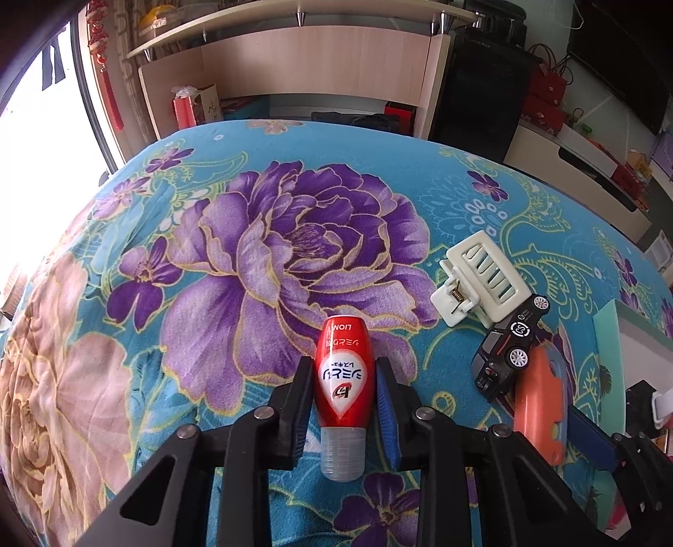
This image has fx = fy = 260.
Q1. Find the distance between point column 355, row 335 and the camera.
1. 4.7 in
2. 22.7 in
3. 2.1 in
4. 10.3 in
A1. 1.

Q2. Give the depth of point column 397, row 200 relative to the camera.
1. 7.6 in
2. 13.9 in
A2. 1.

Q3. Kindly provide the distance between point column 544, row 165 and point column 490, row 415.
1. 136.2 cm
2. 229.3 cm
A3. 1.

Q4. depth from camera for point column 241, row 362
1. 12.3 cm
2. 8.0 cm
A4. 1.

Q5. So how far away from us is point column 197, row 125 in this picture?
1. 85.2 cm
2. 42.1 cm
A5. 1.

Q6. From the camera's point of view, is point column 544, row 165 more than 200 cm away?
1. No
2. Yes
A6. 1.

